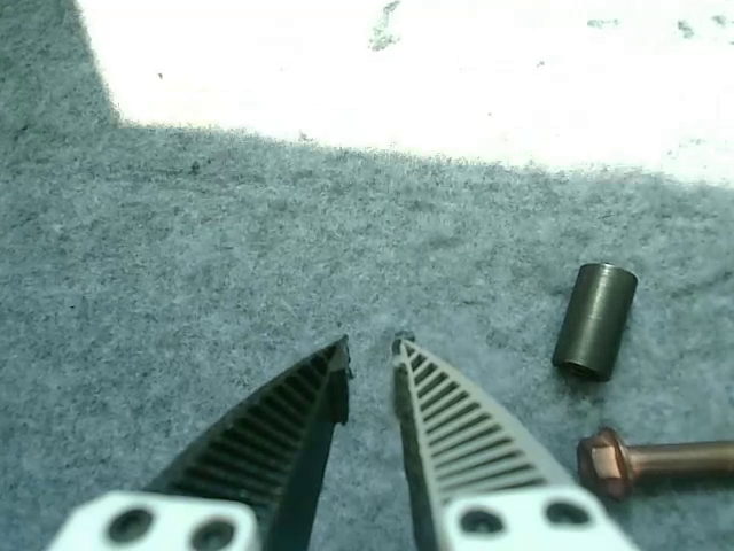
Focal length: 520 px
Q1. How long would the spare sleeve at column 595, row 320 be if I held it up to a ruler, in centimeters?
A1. 3.7 centimeters

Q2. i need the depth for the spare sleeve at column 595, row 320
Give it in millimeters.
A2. 159 millimeters

